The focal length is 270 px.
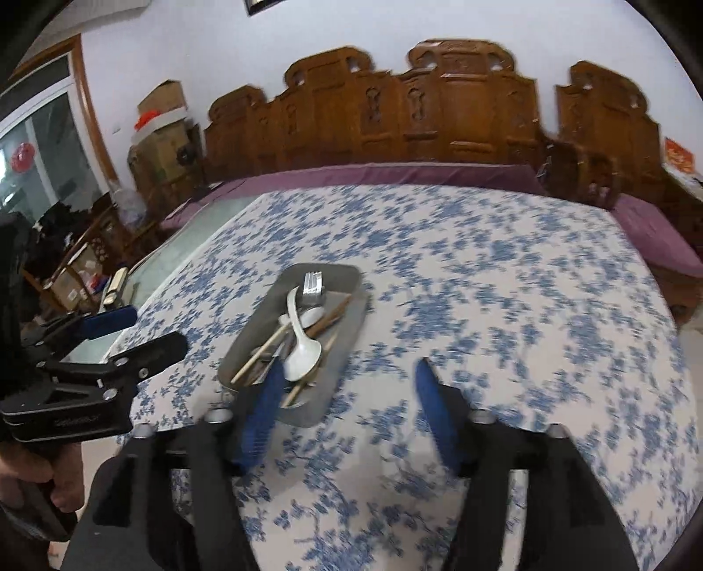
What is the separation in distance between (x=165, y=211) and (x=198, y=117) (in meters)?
0.790

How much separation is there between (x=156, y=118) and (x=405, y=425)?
2.155m

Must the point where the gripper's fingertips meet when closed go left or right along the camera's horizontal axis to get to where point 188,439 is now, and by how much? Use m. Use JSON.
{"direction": "left", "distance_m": 0.055}

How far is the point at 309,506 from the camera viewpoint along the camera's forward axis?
7.74 inches

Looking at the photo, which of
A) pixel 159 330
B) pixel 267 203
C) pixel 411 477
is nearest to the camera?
pixel 411 477

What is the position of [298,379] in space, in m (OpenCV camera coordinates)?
(-0.056, 0.091, 0.284)

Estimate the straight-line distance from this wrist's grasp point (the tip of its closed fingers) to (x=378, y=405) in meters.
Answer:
0.161

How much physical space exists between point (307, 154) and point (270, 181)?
257 mm

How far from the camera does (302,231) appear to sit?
22.76 inches

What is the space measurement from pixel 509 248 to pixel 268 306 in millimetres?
405

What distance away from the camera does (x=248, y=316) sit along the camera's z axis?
0.407 m

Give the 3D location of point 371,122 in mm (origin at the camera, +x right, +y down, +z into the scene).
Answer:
(109, -863, 1145)

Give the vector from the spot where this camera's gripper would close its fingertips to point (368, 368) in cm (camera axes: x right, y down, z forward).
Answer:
(2.0, 4.6, 17.4)

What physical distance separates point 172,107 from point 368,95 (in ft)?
5.027

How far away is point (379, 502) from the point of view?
0.192 meters

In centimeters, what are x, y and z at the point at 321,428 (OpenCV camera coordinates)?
(-2.9, 13.8, 25.9)

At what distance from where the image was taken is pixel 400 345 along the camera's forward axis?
318mm

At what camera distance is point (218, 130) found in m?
1.481

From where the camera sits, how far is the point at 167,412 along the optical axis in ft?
0.964

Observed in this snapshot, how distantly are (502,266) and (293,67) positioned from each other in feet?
4.986

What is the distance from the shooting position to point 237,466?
0.067m

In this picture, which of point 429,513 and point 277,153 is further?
point 277,153

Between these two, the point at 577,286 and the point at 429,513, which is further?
the point at 577,286

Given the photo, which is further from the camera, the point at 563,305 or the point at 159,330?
the point at 159,330

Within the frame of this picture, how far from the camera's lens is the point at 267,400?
0.102 metres

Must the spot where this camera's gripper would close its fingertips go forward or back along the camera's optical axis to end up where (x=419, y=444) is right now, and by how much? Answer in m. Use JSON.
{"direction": "forward", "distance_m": 0.098}

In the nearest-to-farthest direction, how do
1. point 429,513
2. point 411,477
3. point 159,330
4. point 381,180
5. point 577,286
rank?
1. point 429,513
2. point 411,477
3. point 577,286
4. point 159,330
5. point 381,180
